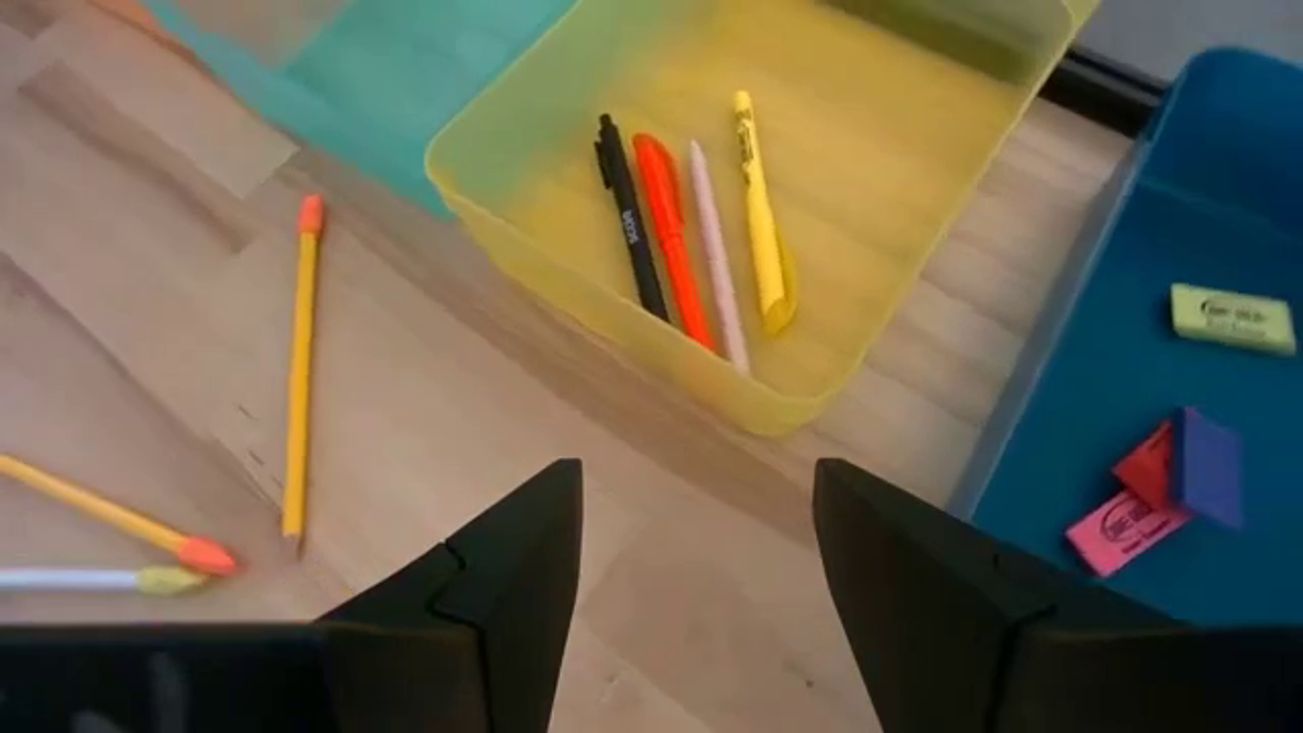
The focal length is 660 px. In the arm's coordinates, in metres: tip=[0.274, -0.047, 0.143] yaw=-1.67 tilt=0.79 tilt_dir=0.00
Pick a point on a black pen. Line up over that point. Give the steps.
Black pen: pixel (617, 176)
Where the gripper would land: (716, 588)
Error right in the picture ≈ -0.041 m
Error up in the picture ≈ 0.193 m
Picture right, in the arm's axes = (cos(yaw), sin(yaw)) = (cos(-1.67), sin(-1.67)) = (-0.099, -0.995)
Picture up, in the arm's axes = (-sin(yaw), cos(yaw)) = (0.995, -0.099)
Move = error right × picture right + error up × picture up = -0.041 × (-0.099, -0.995) + 0.193 × (0.995, -0.099) = (0.196, 0.022) m
Goal = tip + move = (0.274, -0.047) + (0.196, 0.022) = (0.470, -0.025) m
Length of the move = √(0.196² + 0.022²) = 0.197 m
Lined up before moving (within 0.02 m)? 0.197 ≥ 0.02, so no
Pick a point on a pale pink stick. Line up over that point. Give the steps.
Pale pink stick: pixel (713, 233)
Where the gripper would land: (716, 588)
Error right in the picture ≈ 0.004 m
Error up in the picture ≈ 0.158 m
Picture right, in the arm's axes = (cos(yaw), sin(yaw)) = (cos(-1.67), sin(-1.67)) = (-0.099, -0.995)
Picture up, in the arm's axes = (-sin(yaw), cos(yaw)) = (0.995, -0.099)
Move = error right × picture right + error up × picture up = 0.004 × (-0.099, -0.995) + 0.158 × (0.995, -0.099) = (0.157, -0.020) m
Goal = tip + move = (0.274, -0.047) + (0.157, -0.020) = (0.431, -0.067) m
Length of the move = √(0.157² + (-0.020)²) = 0.158 m
Lined up before moving (within 0.02 m)? 0.158 ≥ 0.02, so no
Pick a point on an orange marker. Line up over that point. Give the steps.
Orange marker: pixel (658, 174)
Where the gripper would land: (716, 588)
Error right in the picture ≈ -0.021 m
Error up in the picture ≈ 0.192 m
Picture right, in the arm's axes = (cos(yaw), sin(yaw)) = (cos(-1.67), sin(-1.67)) = (-0.099, -0.995)
Picture up, in the arm's axes = (-sin(yaw), cos(yaw)) = (0.995, -0.099)
Move = error right × picture right + error up × picture up = -0.021 × (-0.099, -0.995) + 0.192 × (0.995, -0.099) = (0.193, 0.002) m
Goal = tip + move = (0.274, -0.047) + (0.193, 0.002) = (0.467, -0.045) m
Length of the move = √(0.193² + 0.002²) = 0.193 m
Lined up before moving (within 0.02 m)? 0.193 ≥ 0.02, so no
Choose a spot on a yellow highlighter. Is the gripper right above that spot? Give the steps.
Yellow highlighter: pixel (770, 257)
Where the gripper would land: (716, 588)
Error right in the picture ≈ 0.029 m
Error up in the picture ≈ 0.143 m
Picture right, in the arm's axes = (cos(yaw), sin(yaw)) = (cos(-1.67), sin(-1.67)) = (-0.099, -0.995)
Picture up, in the arm's axes = (-sin(yaw), cos(yaw)) = (0.995, -0.099)
Move = error right × picture right + error up × picture up = 0.029 × (-0.099, -0.995) + 0.143 × (0.995, -0.099) = (0.139, -0.043) m
Goal = tip + move = (0.274, -0.047) + (0.139, -0.043) = (0.413, -0.090) m
Length of the move = √(0.139² + (-0.043)²) = 0.145 m
Lined up (within 0.02 m)? 0.145 ≥ 0.02, so no
